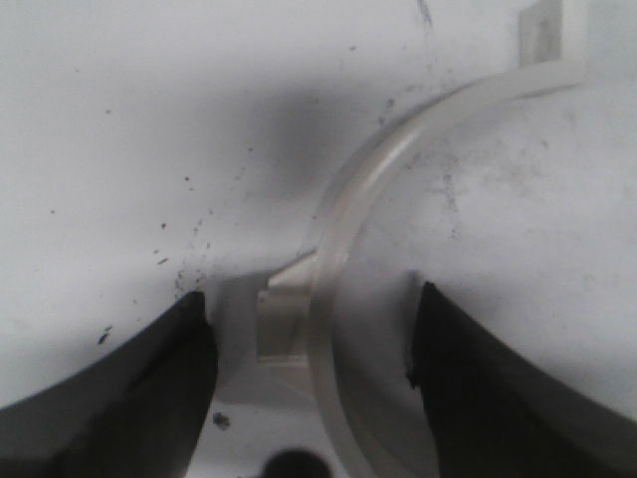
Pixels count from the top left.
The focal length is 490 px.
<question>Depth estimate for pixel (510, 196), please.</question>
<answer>128 mm.</answer>
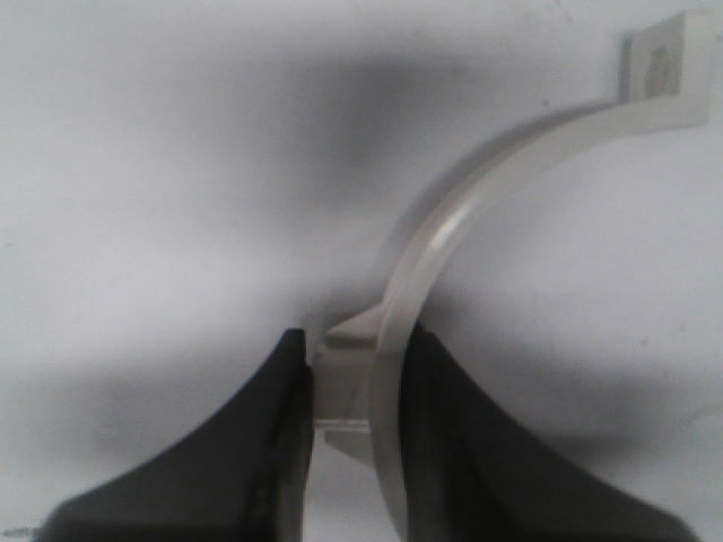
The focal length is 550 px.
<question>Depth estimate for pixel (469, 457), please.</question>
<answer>76 mm.</answer>
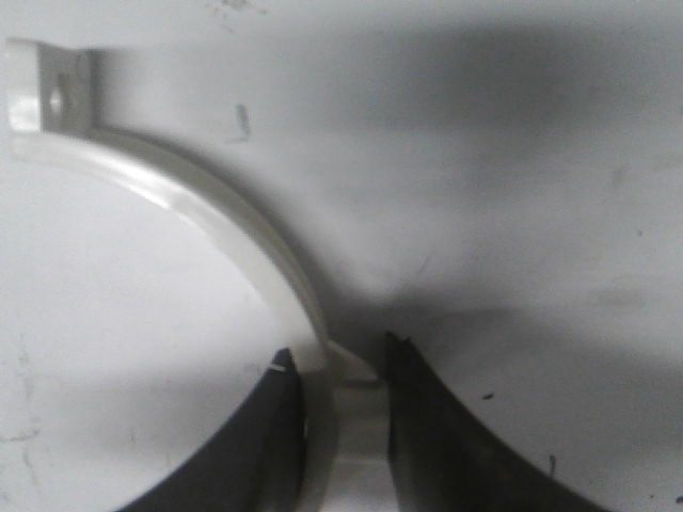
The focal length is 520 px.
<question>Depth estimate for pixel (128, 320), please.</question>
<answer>125 mm.</answer>
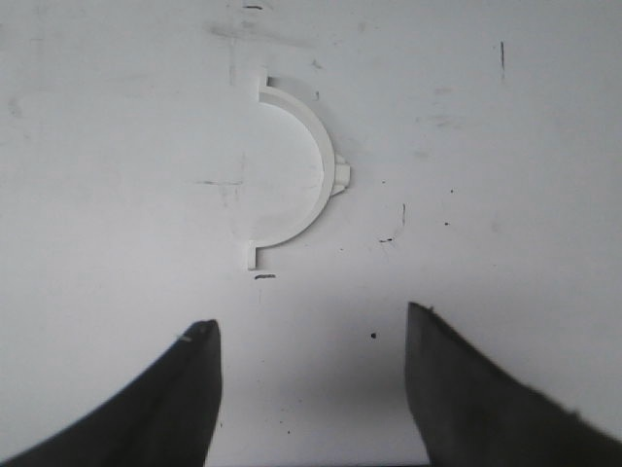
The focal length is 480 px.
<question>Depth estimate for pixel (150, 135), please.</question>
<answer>361 mm.</answer>
